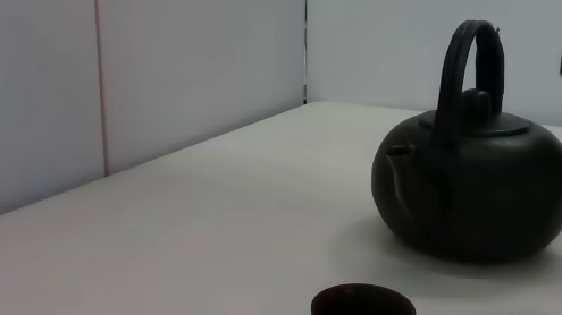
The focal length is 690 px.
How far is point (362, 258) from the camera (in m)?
0.47
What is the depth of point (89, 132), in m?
0.63
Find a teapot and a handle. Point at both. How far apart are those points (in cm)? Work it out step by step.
Teapot: at (472, 182), depth ≈ 42.6 cm
Handle: at (491, 53), depth ≈ 48.7 cm
Gap in the image plane ≈ 9.1 cm
Depth gap = 48.7 - 42.6 = 6.1 cm
Straight-line distance = √(gap in the image plane² + depth gap²) = √(9.1² + 6.1²) = 11.0 cm
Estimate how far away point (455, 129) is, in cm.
43.5
